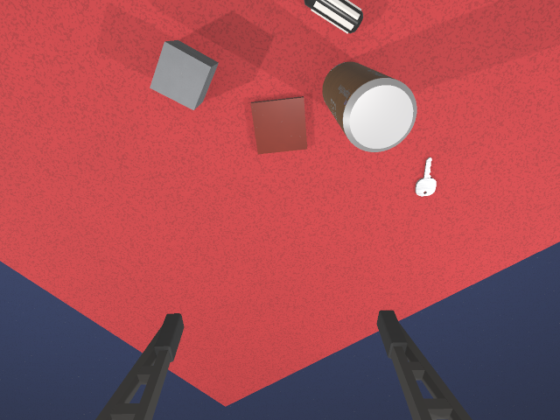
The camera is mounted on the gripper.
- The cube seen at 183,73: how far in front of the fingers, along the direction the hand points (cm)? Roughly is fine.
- That'd be 24 centimeters.
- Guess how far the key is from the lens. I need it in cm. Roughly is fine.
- 40 centimeters from the camera.
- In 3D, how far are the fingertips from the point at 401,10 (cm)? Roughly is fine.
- approx 32 centimeters
